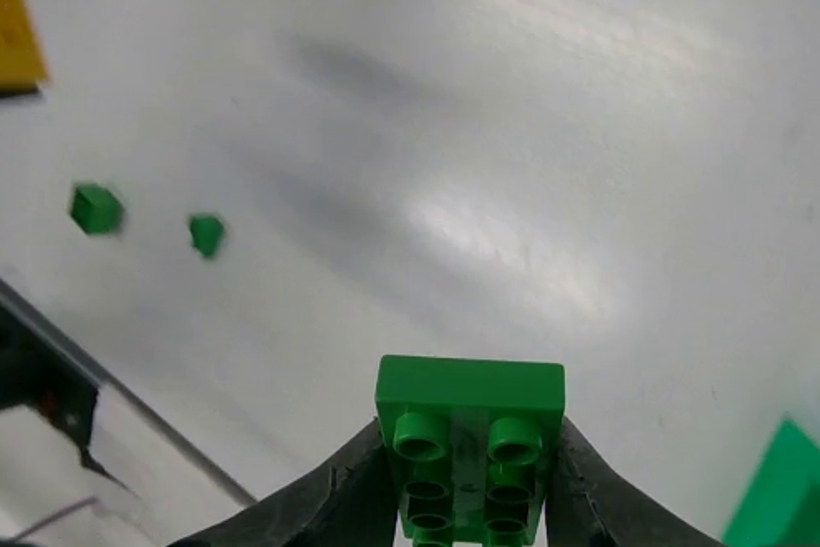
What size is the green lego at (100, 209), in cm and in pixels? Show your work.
Actual size ~ 4.2 cm
Edge pixels: (70, 209), (123, 209)
Size in the image = 123 - 70 = 53 px
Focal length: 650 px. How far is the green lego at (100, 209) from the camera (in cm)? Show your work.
Depth = focal length * actual size / size in the image = 650 * 4.2 / 53 = 51.5 cm
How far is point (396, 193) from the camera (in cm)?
39.6
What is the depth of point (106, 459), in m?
0.634
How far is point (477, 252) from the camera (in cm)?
37.6
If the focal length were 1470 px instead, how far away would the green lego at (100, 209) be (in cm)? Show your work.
Depth = focal length * actual size / size in the image = 1470 * 4.2 / 53 = 116.5 cm
